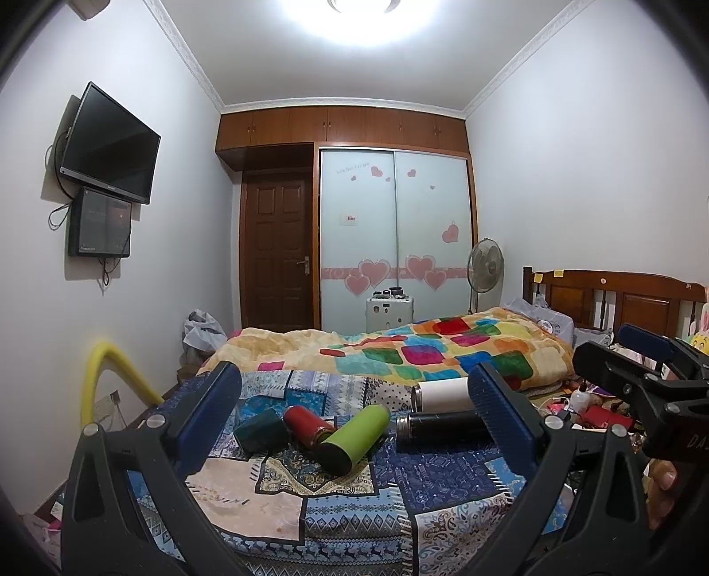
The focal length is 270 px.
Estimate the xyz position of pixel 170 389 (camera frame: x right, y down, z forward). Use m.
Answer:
(-1.242, 0.701, 1.425)

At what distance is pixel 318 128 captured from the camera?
2.249 metres

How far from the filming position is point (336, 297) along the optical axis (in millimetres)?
2411

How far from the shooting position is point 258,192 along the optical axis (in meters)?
2.872

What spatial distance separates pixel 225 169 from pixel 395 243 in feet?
6.514

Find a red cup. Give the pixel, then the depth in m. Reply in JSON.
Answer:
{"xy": [307, 422], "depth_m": 0.432}

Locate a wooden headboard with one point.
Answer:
(621,297)

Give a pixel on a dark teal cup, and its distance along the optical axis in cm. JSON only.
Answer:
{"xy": [262, 430], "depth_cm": 40.0}

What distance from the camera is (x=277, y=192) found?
2.887 metres

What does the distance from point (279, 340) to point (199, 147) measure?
1.901 metres

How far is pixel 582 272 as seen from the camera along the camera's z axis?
1.131 metres

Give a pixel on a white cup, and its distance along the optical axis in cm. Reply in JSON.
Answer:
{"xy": [440, 394], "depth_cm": 49.8}

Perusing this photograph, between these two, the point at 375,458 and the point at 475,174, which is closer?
the point at 375,458

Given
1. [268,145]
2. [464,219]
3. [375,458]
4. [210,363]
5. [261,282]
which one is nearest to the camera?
[375,458]

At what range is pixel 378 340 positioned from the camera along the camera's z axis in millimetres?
1138

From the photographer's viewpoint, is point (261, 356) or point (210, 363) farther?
point (261, 356)

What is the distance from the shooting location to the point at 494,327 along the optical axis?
1.194 m

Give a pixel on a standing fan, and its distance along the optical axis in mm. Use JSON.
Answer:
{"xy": [486, 265], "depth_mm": 1930}

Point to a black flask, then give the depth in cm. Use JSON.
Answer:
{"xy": [438, 427], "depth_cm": 40.9}

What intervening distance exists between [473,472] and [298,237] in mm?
2849

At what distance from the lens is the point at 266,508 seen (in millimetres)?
256

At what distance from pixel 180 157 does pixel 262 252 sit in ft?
4.939

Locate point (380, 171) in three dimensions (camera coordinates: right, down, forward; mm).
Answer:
(239, -1057, 2363)
